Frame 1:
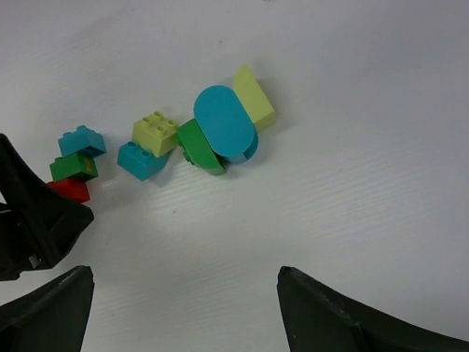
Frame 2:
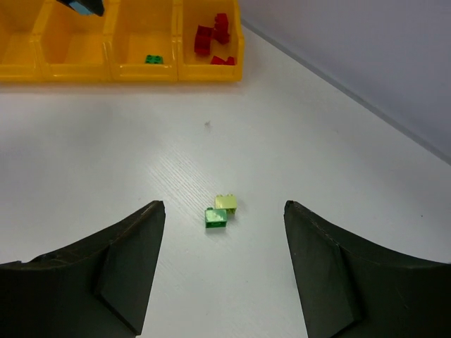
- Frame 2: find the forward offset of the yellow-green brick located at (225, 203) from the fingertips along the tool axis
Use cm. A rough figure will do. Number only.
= 15
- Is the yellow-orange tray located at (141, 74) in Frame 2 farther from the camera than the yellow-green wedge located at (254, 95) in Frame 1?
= Yes.
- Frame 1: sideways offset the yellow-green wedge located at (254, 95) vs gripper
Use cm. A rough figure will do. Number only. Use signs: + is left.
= -6
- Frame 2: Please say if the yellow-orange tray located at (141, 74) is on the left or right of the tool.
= left
